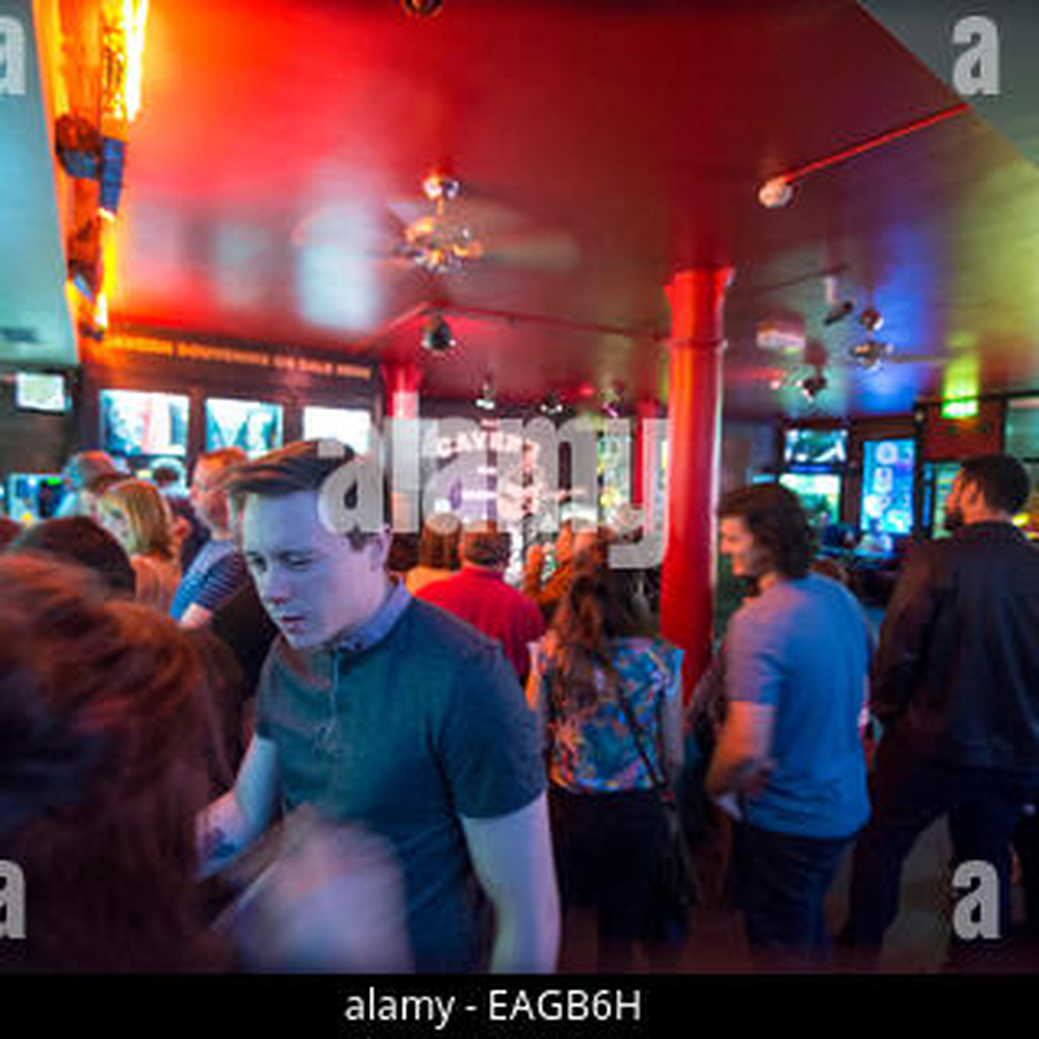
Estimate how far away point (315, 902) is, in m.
0.750
